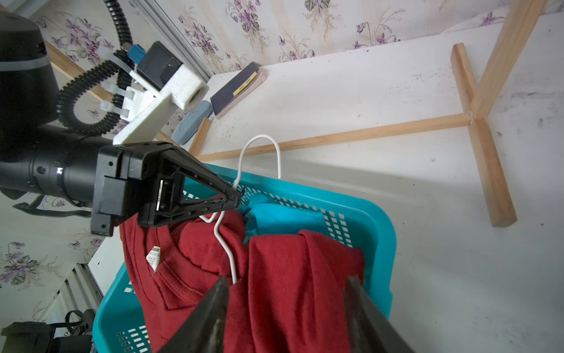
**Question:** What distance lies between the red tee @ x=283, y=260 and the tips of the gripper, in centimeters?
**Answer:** About 7.7 cm straight-line.

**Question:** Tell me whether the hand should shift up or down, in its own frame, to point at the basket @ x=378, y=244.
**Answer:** Move the gripper down.

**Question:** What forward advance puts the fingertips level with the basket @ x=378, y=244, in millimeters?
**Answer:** Roughly 60 mm ahead of the tips.

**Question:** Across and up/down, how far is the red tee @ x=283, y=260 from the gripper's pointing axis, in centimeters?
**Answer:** You'd move 0.1 cm left and 4.9 cm down.

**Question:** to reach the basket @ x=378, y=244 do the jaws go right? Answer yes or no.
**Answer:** yes

